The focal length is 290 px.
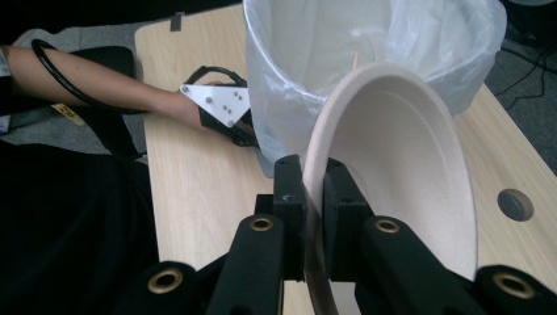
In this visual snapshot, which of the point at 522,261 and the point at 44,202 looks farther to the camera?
the point at 44,202

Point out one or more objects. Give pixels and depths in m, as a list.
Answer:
- pale paper bowl (401, 177): 0.181 m

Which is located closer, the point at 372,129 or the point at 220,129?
the point at 372,129

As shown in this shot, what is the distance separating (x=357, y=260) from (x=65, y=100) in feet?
1.683

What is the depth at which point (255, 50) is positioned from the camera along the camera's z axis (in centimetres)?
23.5

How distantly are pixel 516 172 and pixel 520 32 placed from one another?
4.884 feet

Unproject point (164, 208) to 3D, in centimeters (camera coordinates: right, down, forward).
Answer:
(-17.0, 7.6, 42.8)

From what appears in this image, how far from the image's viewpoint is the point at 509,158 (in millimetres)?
448

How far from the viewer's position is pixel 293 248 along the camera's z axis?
77mm

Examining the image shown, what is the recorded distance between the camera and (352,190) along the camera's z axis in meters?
0.082

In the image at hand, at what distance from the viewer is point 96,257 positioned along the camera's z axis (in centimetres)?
42.4

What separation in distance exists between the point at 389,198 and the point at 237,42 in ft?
1.581

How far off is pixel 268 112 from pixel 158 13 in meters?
1.320

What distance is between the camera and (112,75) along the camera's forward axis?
16.81 inches

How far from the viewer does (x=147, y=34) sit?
578 millimetres

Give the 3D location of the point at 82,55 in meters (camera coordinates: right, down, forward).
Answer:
(-0.347, -0.180, 0.502)

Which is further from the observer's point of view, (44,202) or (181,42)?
(181,42)

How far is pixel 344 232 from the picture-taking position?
0.076 metres
